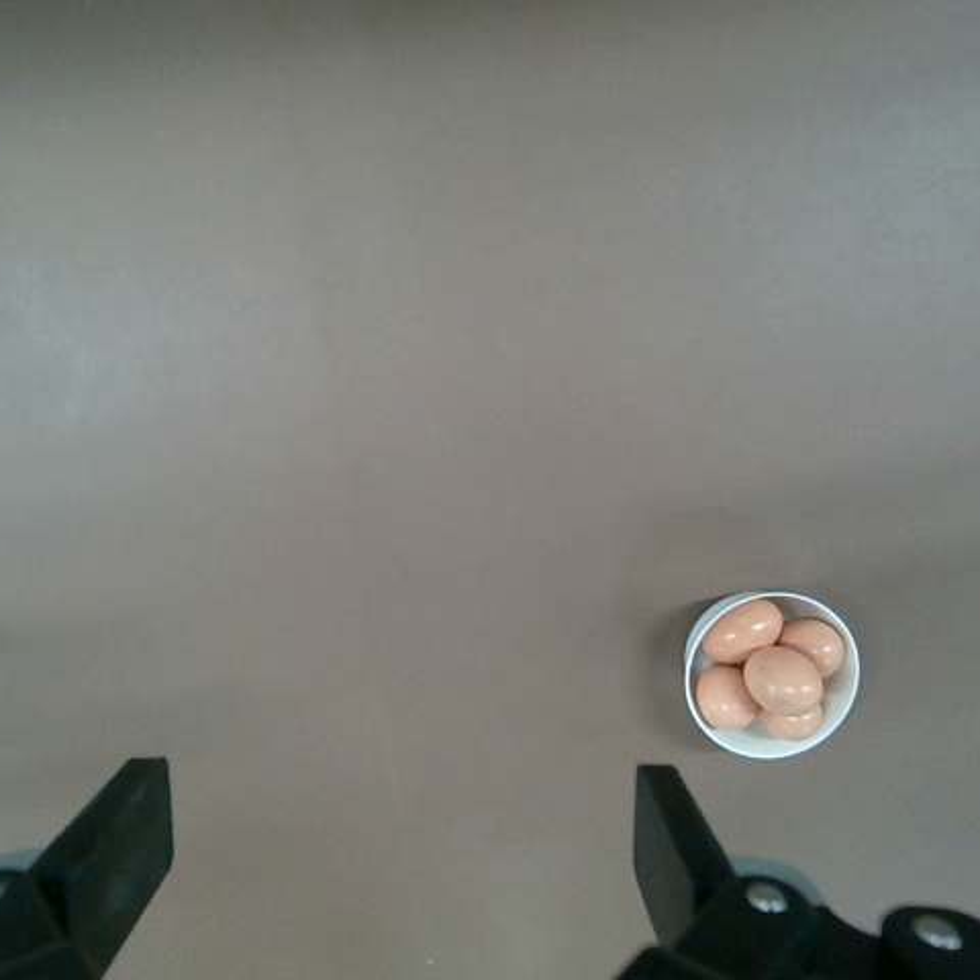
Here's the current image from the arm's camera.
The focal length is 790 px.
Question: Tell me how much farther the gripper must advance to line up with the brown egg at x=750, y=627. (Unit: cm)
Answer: 36.1

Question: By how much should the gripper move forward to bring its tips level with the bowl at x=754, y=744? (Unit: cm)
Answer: 35.8

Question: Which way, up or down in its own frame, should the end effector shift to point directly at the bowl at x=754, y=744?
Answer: down

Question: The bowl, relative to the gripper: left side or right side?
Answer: right

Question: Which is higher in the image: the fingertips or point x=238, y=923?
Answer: the fingertips

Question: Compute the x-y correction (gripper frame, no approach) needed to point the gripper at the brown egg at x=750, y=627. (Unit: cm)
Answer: right by 20.8 / down by 7.4

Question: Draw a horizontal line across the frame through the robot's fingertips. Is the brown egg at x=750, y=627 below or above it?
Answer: above

